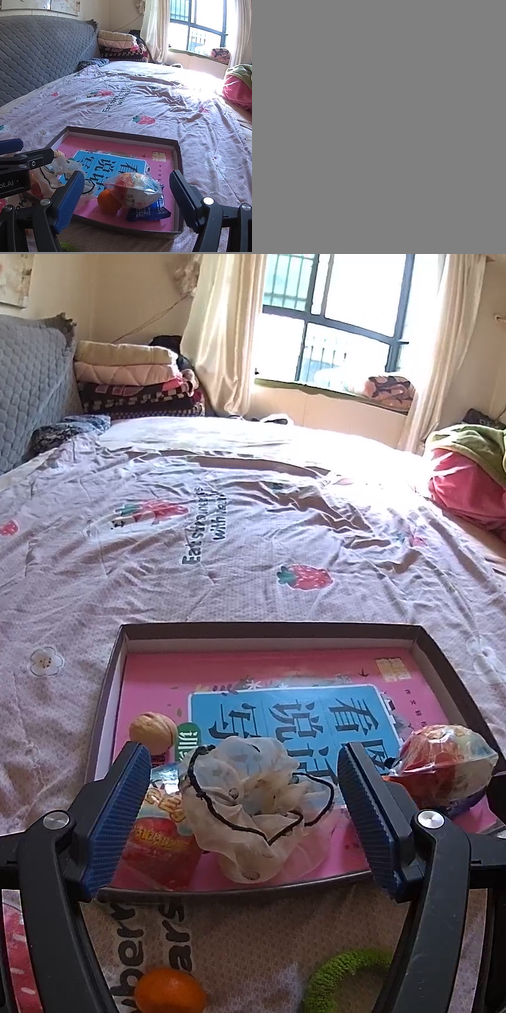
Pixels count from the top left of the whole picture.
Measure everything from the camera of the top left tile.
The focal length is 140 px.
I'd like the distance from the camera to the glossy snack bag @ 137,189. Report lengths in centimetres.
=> 16 cm
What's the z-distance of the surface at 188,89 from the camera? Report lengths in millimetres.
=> 746 mm
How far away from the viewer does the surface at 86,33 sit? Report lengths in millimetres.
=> 1341 mm
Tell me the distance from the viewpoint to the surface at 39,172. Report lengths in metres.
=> 0.19 m
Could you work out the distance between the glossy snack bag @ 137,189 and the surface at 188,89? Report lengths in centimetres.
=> 74 cm
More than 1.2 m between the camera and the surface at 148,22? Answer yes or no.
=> yes
